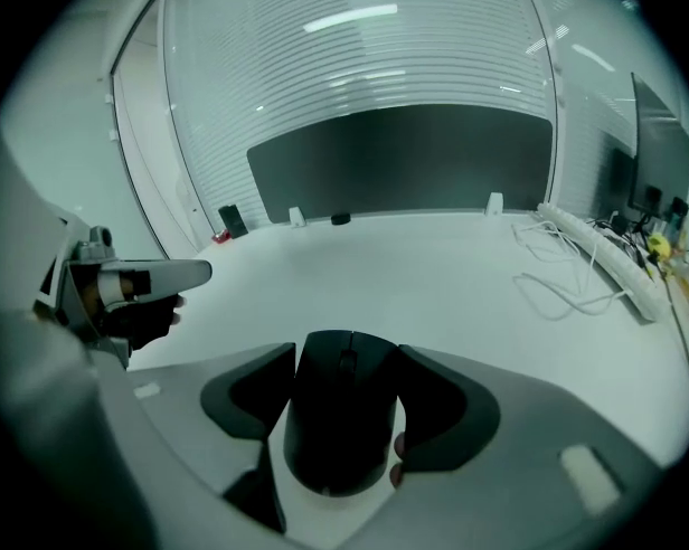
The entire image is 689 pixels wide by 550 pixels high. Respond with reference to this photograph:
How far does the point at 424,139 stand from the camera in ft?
0.89

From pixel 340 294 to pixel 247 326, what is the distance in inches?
5.56

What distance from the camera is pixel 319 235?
15.74 inches

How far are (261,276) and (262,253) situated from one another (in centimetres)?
10.8

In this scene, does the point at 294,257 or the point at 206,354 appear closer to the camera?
the point at 206,354

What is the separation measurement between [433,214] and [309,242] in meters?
0.31

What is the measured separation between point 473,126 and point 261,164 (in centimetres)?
52.5

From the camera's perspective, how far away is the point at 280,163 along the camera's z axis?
375mm

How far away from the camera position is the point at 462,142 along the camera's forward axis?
0.25 meters

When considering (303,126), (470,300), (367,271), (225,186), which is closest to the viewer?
(470,300)

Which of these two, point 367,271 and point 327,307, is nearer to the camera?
point 327,307

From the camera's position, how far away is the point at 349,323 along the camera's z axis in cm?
19.3

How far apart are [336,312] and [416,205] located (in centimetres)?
32.5

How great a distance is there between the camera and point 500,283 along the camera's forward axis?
0.573 ft

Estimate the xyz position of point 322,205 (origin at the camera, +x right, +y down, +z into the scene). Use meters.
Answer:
(-0.059, -0.187, 0.429)

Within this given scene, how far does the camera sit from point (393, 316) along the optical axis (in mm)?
186

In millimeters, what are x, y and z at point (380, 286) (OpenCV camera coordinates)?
(49, 16, 226)

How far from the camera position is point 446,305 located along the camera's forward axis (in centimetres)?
17.6

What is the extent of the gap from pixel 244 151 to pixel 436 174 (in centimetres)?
54.2

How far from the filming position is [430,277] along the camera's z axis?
0.22m

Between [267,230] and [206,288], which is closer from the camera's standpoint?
[206,288]

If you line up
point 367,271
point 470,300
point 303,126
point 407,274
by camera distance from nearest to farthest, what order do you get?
point 470,300, point 407,274, point 367,271, point 303,126

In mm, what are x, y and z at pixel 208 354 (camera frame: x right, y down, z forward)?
(-190, 114, 190)
